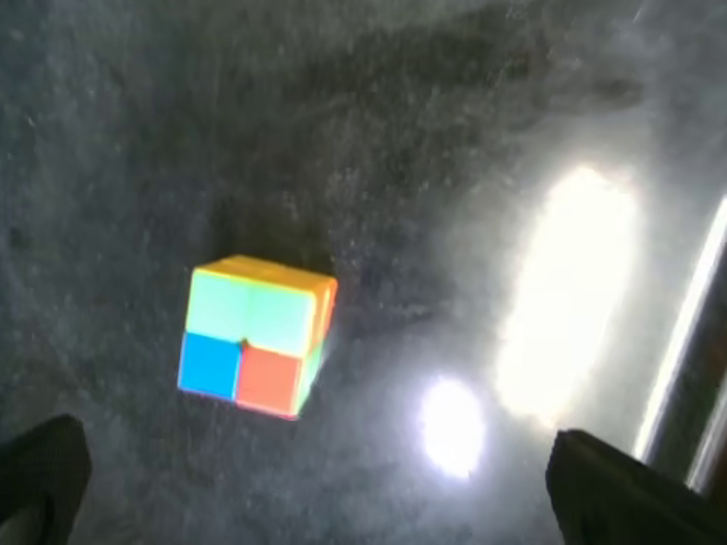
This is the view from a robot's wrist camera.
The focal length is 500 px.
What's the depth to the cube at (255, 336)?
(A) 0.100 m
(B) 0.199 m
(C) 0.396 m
(B)
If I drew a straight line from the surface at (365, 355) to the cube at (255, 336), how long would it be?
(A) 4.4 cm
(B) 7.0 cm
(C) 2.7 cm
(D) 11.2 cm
(B)
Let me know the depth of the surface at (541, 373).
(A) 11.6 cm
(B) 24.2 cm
(B)
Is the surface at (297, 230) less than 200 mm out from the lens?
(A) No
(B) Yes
(A)
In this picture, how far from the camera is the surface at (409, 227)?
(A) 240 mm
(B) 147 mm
(A)
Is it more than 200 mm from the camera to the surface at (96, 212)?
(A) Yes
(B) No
(A)
